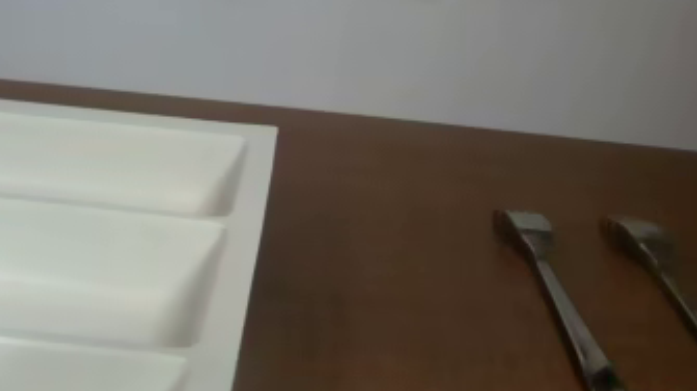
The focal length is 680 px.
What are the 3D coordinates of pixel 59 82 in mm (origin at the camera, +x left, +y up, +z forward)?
(275, 108, 615)

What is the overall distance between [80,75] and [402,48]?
0.987 ft

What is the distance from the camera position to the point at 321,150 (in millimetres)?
555

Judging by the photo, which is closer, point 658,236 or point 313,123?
point 658,236

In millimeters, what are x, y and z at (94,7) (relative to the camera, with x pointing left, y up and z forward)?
(228, 169, 582)

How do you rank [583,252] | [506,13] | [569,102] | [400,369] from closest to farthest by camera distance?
[400,369] → [583,252] → [506,13] → [569,102]

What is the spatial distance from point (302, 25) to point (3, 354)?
16.16 inches

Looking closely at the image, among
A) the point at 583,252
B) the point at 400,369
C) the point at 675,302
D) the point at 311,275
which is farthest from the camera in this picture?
the point at 583,252

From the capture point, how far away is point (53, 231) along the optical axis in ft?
1.180

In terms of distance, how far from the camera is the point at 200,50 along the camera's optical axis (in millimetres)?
606

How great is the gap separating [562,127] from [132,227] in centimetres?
43.7

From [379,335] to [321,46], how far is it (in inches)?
12.59

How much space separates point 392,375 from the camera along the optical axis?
0.347 m

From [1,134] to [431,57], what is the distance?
0.366 m

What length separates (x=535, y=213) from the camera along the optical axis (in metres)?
0.511

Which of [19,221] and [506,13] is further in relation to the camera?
[506,13]

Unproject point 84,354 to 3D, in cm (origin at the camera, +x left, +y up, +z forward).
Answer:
(10.7, -6.4, 26.4)

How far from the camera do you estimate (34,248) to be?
0.364m

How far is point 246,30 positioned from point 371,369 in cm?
36.0

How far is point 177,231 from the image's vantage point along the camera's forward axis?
357 mm

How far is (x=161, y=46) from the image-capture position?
23.73 inches

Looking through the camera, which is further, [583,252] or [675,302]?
[583,252]

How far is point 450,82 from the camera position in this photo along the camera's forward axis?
0.626m
